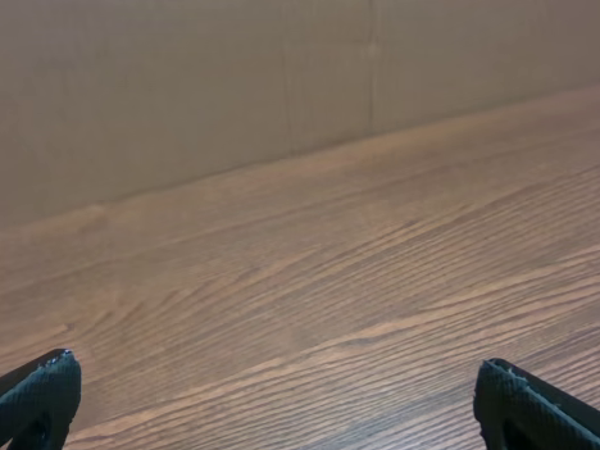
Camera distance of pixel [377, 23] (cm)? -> ~61.7 centimeters
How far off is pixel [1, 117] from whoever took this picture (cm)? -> ~48.5 centimeters
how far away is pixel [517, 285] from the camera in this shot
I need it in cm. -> ~36.3 centimeters
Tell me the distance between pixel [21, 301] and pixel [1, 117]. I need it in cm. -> ~23.8 centimeters
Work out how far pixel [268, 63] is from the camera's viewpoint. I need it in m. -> ~0.581 meters
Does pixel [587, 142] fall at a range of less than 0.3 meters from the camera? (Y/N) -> N
